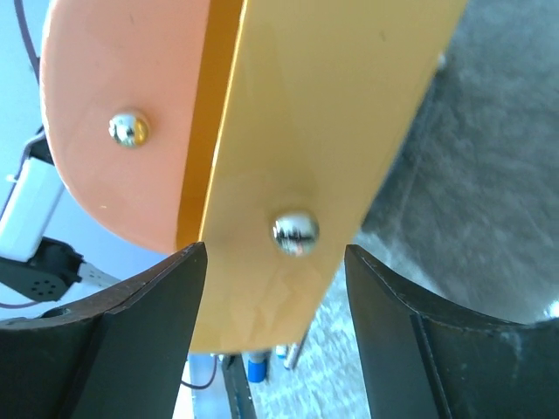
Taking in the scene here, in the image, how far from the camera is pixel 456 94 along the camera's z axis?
0.798ft

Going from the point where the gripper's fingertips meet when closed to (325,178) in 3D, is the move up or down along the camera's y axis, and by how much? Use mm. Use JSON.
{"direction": "up", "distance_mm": 31}

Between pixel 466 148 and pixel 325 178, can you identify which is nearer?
pixel 325 178

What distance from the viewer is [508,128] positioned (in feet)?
0.675

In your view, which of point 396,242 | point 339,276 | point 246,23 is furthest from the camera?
point 339,276

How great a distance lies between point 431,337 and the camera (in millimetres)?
59

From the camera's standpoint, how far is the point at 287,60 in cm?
12.1

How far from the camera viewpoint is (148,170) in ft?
0.709

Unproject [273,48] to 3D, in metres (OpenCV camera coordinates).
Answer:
(-0.004, -0.055, 0.118)

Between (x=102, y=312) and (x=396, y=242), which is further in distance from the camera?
(x=396, y=242)

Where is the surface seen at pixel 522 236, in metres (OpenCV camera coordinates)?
(0.135, 0.016, 0.195)

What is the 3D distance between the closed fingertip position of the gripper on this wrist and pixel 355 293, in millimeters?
40

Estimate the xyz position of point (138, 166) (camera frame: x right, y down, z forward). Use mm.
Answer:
(-92, -26, 213)

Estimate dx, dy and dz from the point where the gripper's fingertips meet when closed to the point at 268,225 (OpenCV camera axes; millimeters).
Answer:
(-3, -10, 12)

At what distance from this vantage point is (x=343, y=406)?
0.345 meters

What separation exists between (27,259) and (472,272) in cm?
61.9

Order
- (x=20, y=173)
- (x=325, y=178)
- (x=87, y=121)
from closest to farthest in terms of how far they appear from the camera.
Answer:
1. (x=325, y=178)
2. (x=87, y=121)
3. (x=20, y=173)

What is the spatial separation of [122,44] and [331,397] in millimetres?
371

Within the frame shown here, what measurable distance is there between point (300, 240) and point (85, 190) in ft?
0.487

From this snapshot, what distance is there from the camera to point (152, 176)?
8.61 inches

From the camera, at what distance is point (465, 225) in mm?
229

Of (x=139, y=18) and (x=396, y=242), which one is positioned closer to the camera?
(x=139, y=18)

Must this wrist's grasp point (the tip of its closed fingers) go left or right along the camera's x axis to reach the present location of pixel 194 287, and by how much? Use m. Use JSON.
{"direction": "left", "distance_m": 0.030}

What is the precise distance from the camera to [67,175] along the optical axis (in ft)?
0.682

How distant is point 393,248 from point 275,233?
0.543 feet

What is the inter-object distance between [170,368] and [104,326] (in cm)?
4.5
